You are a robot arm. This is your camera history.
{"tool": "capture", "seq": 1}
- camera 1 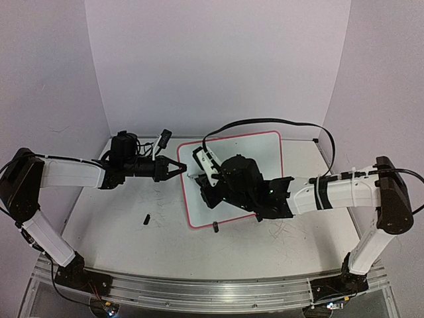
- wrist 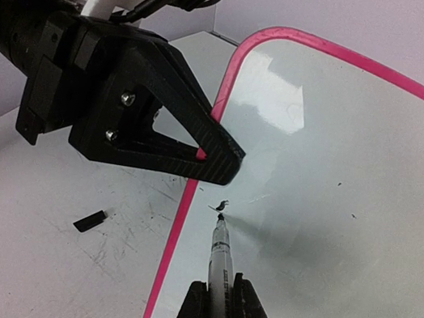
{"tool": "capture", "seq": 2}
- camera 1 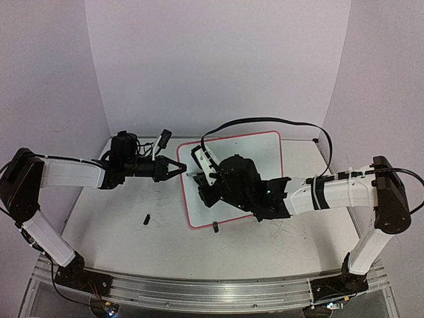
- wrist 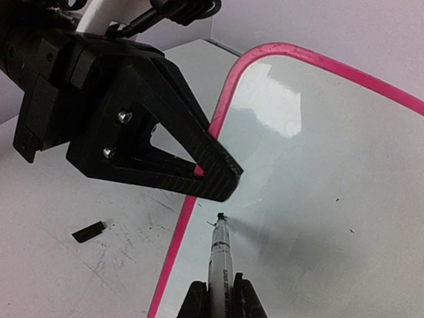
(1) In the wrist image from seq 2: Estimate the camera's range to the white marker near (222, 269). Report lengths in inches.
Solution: 4.0 inches
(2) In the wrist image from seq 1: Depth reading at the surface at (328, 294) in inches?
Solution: 5.0 inches
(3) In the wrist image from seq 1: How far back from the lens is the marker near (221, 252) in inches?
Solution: 4.4 inches
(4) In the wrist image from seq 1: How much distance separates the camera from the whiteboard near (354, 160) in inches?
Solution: 4.3 inches
